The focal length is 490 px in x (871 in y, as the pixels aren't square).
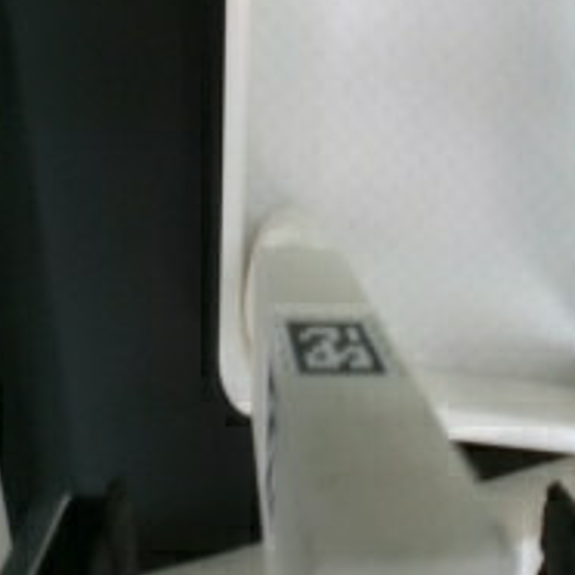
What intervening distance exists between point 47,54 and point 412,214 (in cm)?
15.0

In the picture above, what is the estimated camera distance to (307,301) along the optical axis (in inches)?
5.41

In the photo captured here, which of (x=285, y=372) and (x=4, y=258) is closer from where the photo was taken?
(x=285, y=372)

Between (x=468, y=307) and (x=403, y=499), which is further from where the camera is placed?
(x=468, y=307)

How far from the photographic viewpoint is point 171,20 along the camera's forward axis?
0.631ft

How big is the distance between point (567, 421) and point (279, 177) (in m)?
0.129

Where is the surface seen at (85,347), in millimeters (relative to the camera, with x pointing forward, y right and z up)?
(212, -86, -14)

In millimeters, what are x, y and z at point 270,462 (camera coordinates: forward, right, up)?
(116, -4, -23)

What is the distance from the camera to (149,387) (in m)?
0.215

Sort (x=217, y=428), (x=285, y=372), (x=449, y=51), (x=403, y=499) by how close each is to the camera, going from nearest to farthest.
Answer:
(x=403, y=499), (x=285, y=372), (x=449, y=51), (x=217, y=428)

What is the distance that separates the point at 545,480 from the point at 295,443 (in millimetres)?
171

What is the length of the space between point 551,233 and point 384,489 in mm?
163

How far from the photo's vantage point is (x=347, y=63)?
19.5 centimetres

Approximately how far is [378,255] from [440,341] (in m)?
0.035

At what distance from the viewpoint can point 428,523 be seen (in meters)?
0.071

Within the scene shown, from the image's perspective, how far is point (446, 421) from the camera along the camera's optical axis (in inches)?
7.81

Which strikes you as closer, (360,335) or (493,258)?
(360,335)

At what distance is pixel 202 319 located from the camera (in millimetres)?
210

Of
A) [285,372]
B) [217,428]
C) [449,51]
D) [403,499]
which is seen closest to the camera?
[403,499]

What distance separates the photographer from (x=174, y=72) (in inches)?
7.68

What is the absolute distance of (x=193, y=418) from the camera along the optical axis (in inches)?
8.54

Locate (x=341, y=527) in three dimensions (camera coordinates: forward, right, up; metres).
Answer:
(0.071, 0.008, -0.019)

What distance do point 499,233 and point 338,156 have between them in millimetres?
71
